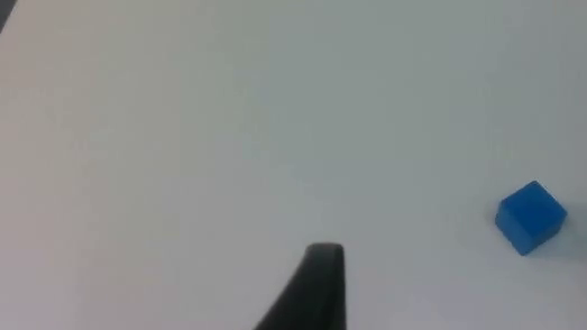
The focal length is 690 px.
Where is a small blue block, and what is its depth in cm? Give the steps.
Pixel: (530, 216)
Edge pixels: (505, 236), (553, 197)
Size in the image = sqrt((553 - 505)^2 + (236 - 197)^2) = 62 px
True size: about 3.8 cm
Depth = focal length * true size / size in the image = 690 * 3.8 / 62 = 42.3 cm
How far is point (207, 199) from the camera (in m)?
0.46
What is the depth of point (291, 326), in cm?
8.5
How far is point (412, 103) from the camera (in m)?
0.50
